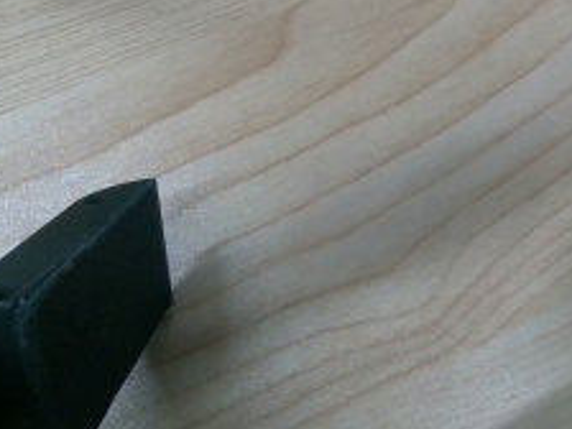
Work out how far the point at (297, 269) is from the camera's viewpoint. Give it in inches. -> 4.0 inches.
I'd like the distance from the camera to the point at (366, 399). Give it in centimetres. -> 9.2 centimetres.
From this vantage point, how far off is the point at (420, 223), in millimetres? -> 104 millimetres.
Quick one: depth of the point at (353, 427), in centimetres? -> 9.1 centimetres.
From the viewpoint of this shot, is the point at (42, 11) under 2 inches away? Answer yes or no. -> No.
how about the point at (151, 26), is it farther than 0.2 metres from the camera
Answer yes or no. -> No.
